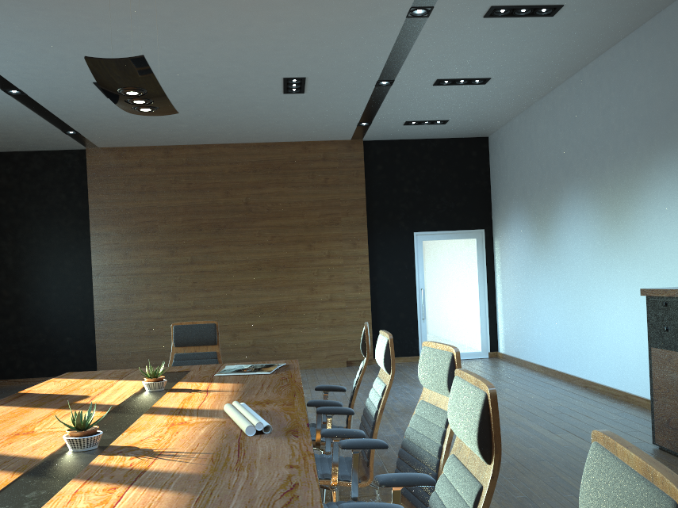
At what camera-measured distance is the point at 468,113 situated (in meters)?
10.1

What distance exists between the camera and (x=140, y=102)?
425 cm

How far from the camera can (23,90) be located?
8015mm

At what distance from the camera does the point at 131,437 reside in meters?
2.86

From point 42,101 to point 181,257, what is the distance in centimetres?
354

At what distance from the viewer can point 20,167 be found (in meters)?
11.3

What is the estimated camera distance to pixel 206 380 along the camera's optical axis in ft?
14.9

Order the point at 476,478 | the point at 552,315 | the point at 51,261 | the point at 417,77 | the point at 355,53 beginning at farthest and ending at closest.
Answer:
1. the point at 51,261
2. the point at 552,315
3. the point at 417,77
4. the point at 355,53
5. the point at 476,478

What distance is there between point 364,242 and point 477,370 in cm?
281

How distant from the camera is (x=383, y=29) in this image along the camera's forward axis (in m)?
6.61

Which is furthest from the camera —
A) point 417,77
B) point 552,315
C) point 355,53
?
point 552,315

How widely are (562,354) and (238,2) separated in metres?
5.90

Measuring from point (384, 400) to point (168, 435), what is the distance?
1.12 meters

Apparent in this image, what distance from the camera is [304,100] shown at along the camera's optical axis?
8.99 metres

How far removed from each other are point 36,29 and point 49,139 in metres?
4.66

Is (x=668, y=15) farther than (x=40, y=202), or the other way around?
(x=40, y=202)

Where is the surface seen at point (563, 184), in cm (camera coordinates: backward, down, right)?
(-880, -87, 280)

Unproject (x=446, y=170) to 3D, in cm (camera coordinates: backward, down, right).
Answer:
(-1180, -139, 180)

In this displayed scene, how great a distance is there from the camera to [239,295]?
1134cm

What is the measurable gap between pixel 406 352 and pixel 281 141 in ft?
13.2

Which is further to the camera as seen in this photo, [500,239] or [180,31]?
[500,239]

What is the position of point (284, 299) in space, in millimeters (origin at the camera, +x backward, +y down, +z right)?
(-11394, 749, -888)

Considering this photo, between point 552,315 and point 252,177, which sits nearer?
point 552,315
